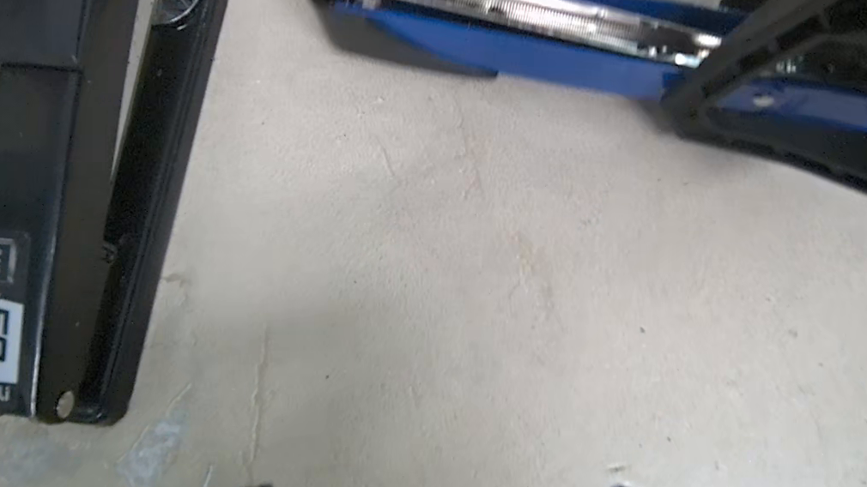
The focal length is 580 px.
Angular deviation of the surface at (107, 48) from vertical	1°
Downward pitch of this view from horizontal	77°
